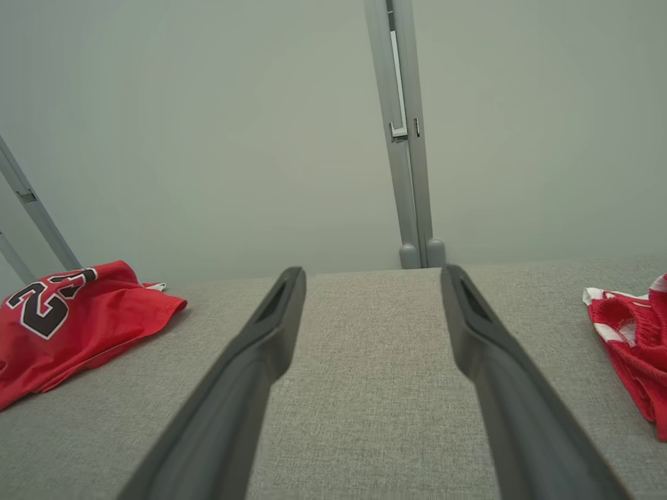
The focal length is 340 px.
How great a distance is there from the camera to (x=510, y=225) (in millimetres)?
617

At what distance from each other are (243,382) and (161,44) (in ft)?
2.293

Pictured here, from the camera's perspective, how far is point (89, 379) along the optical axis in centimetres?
35.1

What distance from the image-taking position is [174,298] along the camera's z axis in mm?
412

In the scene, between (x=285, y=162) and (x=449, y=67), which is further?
(x=285, y=162)

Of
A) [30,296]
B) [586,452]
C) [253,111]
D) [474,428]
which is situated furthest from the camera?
[253,111]

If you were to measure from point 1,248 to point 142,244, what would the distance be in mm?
298

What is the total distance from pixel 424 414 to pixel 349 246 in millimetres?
497

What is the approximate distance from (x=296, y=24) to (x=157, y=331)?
18.99 inches

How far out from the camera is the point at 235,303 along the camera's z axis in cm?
41.8

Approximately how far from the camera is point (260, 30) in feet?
1.793

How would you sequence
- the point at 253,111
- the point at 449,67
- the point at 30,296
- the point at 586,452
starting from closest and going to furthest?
the point at 586,452 → the point at 30,296 → the point at 449,67 → the point at 253,111

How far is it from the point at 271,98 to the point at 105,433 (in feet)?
1.710

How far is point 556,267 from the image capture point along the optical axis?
0.351 meters

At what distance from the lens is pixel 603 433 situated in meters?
0.194

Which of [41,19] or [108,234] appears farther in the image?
[108,234]

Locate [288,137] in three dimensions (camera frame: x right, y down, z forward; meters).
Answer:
(-0.080, -0.205, 0.625)

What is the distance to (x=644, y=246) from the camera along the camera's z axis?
1.858 feet

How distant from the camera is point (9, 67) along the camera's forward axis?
2.240 feet

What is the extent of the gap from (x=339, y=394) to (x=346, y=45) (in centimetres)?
50.7

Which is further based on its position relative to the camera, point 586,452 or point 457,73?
point 457,73

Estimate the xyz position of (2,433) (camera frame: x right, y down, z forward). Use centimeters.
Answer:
(-29.7, 16.5, 31.3)

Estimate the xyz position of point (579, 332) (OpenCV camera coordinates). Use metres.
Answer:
(0.202, 0.068, 0.264)
